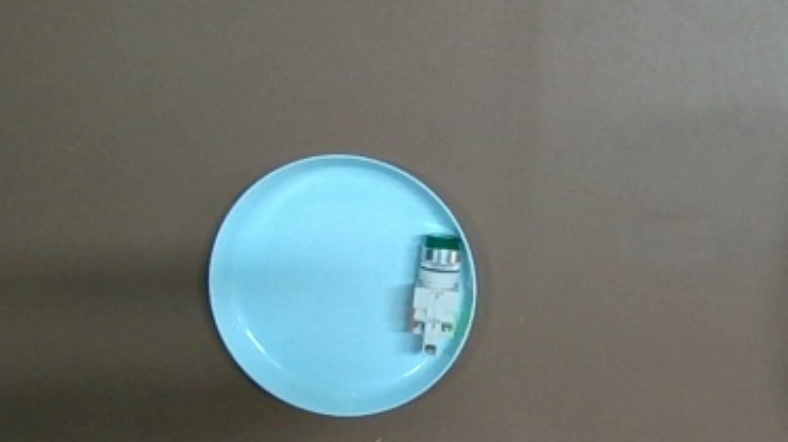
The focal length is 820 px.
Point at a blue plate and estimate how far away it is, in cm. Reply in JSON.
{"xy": [317, 244], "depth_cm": 57.8}
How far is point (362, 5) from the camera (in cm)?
54.9
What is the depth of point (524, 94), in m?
0.562
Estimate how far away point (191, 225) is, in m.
0.575
